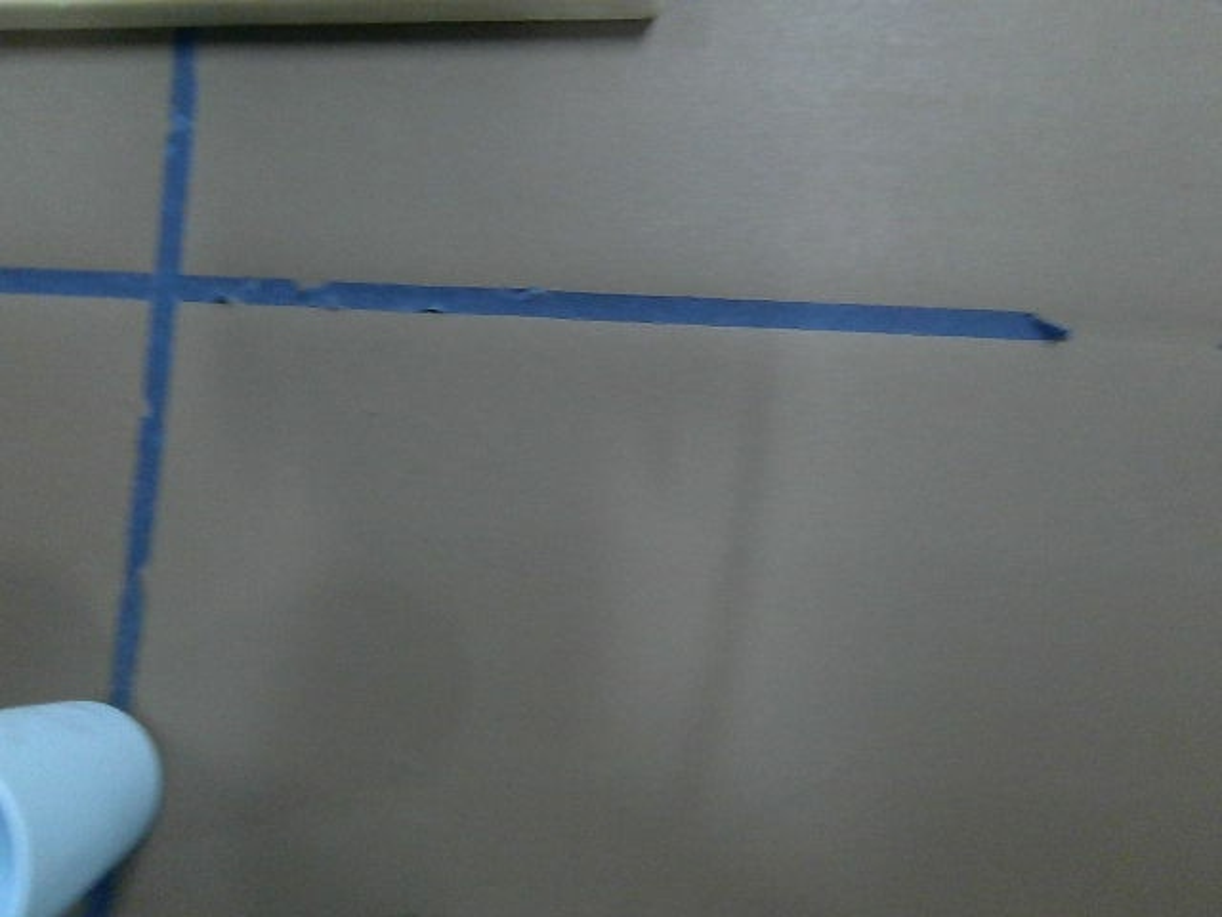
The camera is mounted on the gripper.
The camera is 31.3 centimetres above the table.
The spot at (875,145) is 0.0 centimetres above the table.
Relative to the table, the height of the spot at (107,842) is 4.0 centimetres.
